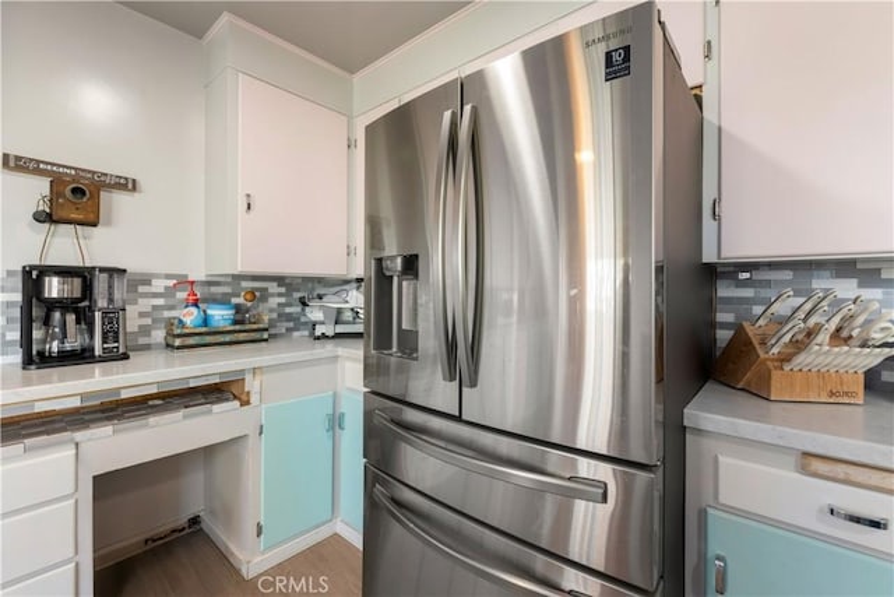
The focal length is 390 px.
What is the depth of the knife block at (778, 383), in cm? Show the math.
Edges: (720, 352), (863, 401)
Physical size ~ 38.7 cm
Apparent size = sqrt((863 - 720)**2 + (401 - 352)**2) = 151 px
Depth = focal length * physical size / apparent size = 390 * 38.7 / 151 = 100.0 cm
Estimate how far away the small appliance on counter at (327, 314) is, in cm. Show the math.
Edges: (305, 317), (363, 310)
Physical size ~ 33.0 cm
Apparent size = sqrt((363 - 305)**2 + (317 - 310)**2) = 58 px
Depth = focal length * physical size / apparent size = 390 * 33.0 / 58 = 221.9 cm
